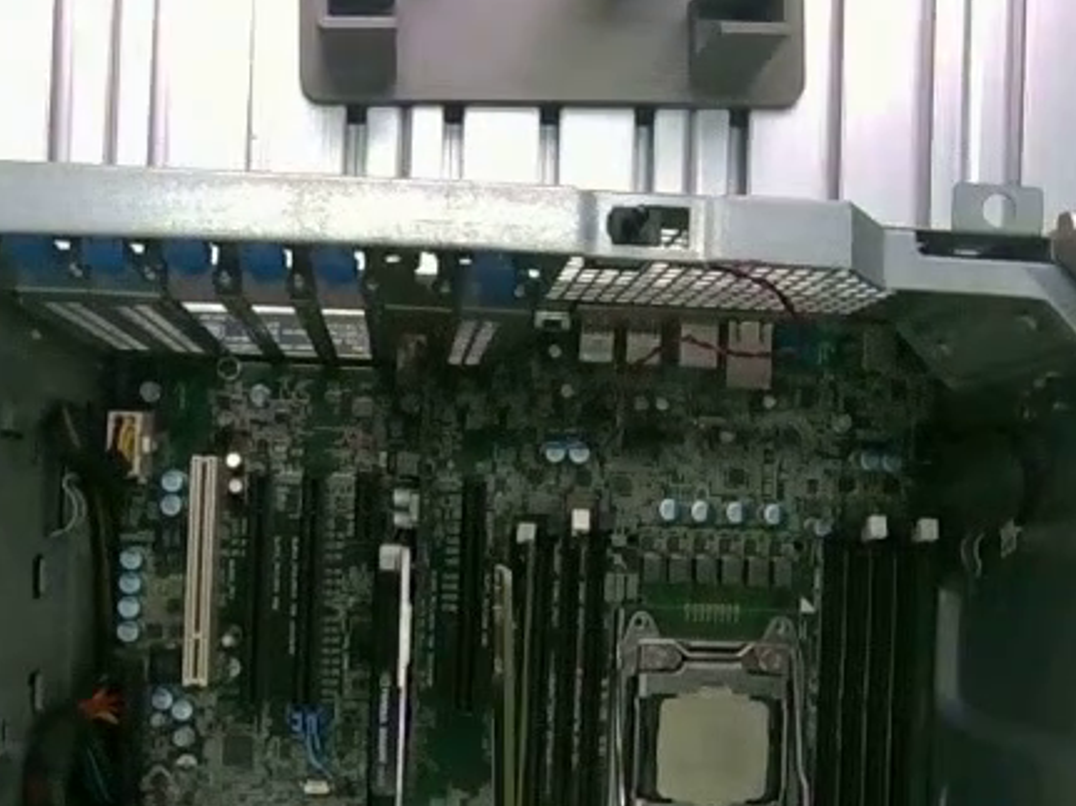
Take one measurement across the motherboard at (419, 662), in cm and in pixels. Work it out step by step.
Physical size ≈ 29.5 cm
Endpoints: (131, 666), (888, 656)
Size in the image = sqrt((888 - 131)^2 + (666 - 656)^2) = 757 px
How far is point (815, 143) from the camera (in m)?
0.411
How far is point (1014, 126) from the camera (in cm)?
41.6
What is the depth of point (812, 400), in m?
0.392
